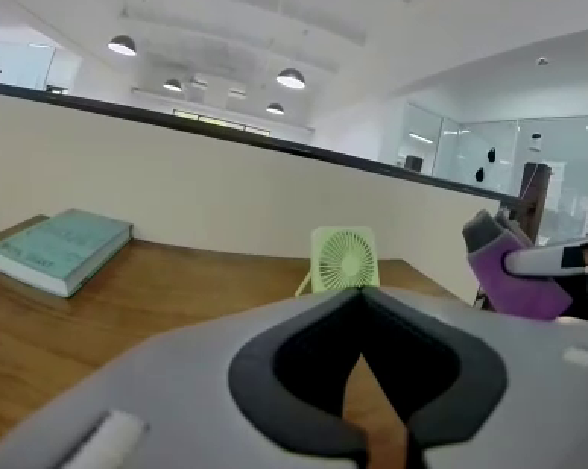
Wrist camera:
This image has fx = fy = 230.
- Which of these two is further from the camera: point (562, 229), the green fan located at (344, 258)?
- Point (562, 229) is further away.
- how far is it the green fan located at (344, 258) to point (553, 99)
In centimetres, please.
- Straight line: 398.4 cm.
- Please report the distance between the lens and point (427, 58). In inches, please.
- Maybe 70.2 in.
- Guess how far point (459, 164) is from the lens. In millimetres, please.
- Point (459, 164) sits about 3397 mm away.
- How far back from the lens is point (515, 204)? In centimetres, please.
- About 82.7 cm from the camera.
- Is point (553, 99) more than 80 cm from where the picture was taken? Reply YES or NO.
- YES.
